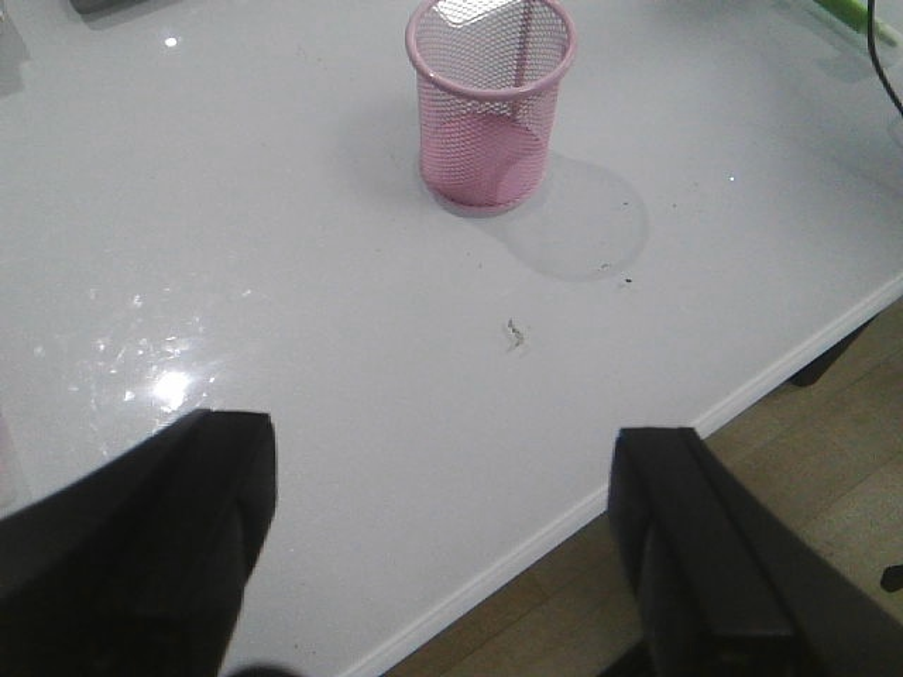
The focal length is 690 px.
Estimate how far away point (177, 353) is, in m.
0.38
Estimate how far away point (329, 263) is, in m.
0.41
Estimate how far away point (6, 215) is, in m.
0.42
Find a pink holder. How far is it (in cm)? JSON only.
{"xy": [490, 59], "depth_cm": 40.6}
